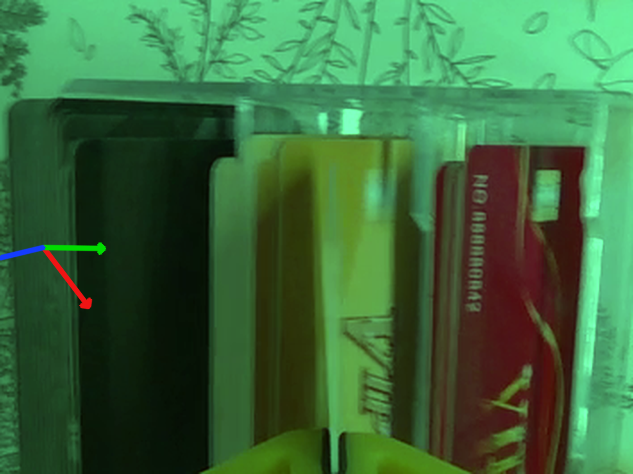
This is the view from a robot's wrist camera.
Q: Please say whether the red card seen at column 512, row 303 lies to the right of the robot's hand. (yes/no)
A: Yes.
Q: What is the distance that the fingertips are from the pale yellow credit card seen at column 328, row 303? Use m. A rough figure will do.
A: 0.04 meters.
